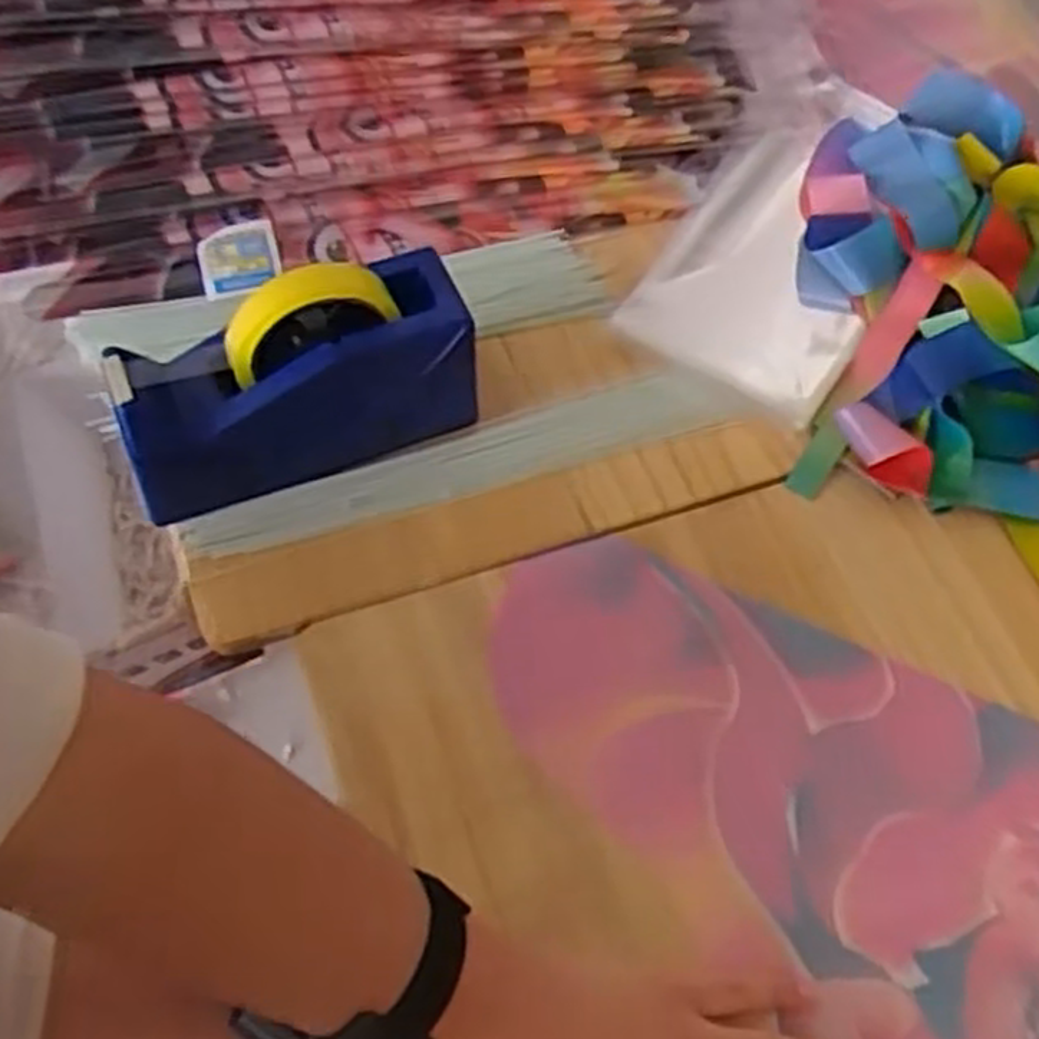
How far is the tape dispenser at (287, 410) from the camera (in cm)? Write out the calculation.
Edge pixels: (124, 444), (473, 328)
Real size ≈ 20.9 cm
Apparent size = sqrt((473 - 124)^2 + (444 - 328)^2) = 368 px
Focal length ≈ 1080 px
Depth = focal length * real size / apparent size = 1080 * 20.9 / 368 = 61.3 cm
